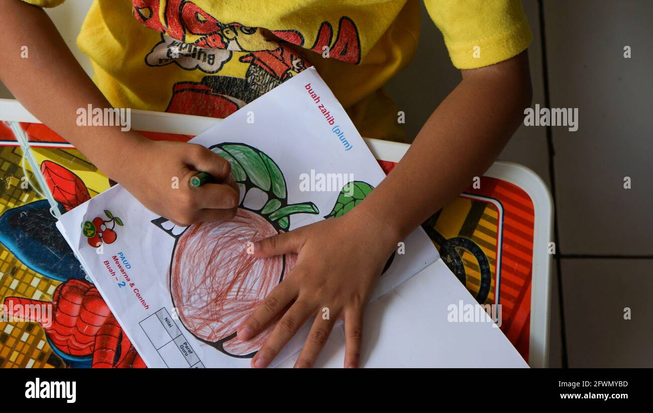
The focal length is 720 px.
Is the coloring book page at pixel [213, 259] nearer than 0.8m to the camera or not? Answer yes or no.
Yes.
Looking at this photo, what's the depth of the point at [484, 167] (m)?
Depth: 0.590m.
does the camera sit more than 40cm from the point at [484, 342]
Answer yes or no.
Yes.
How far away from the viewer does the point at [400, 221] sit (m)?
Roughly 0.570m.
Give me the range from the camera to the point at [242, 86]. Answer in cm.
Looks like 64.3cm.
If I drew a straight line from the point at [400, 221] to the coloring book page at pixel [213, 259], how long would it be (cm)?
Approximately 15.1cm.
